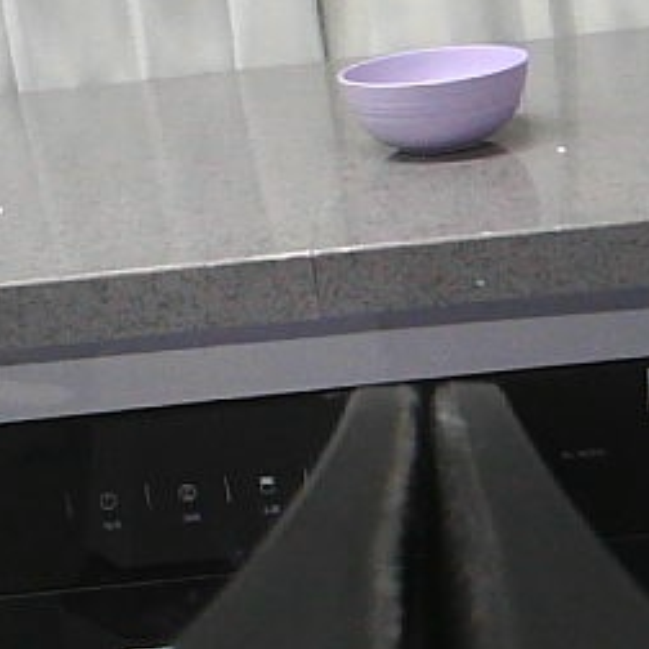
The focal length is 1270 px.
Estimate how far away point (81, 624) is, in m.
0.784
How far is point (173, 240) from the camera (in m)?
0.757
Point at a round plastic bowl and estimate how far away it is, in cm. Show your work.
Location: (439, 99)
Edge pixels: (351, 109), (520, 92)
Size in pixels = sqrt((520 - 351)^2 + (109 - 92)^2) = 170 px
Actual size: about 11.5 cm
Distance = focal length * actual size / size in pixels = 1270 * 11.5 / 170 = 85.9 cm
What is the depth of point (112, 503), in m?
0.762
